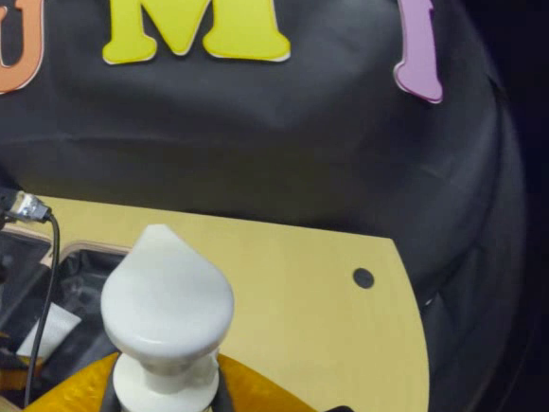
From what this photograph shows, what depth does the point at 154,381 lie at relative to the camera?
0.079m

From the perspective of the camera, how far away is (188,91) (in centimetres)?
55.9

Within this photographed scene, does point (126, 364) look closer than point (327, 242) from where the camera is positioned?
Yes

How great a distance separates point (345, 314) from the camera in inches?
18.94

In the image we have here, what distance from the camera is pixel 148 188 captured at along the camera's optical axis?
0.654 meters

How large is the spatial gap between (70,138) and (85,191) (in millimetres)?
148

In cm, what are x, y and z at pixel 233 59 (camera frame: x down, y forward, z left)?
(-31.2, 52.9, 5.0)

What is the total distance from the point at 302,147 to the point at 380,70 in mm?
256

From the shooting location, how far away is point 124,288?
0.073 metres

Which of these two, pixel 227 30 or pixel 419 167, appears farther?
pixel 419 167

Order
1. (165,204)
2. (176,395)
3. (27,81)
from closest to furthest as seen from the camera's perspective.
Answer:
(176,395)
(27,81)
(165,204)

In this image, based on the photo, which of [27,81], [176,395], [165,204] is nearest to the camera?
[176,395]

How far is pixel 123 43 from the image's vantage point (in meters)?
0.478

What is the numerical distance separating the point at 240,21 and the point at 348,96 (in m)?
0.253

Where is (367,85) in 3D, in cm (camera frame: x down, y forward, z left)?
(-26.8, 56.9, -20.7)

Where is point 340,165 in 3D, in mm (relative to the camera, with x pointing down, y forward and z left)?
(-100, 670, -148)

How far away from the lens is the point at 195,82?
1.810 feet

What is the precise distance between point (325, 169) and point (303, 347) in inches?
16.19

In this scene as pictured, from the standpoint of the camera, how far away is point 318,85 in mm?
566

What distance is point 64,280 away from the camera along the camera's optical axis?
38.7cm

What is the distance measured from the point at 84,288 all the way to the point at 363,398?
1.510ft

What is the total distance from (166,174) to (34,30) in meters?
0.474

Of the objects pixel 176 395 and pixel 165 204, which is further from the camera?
pixel 165 204
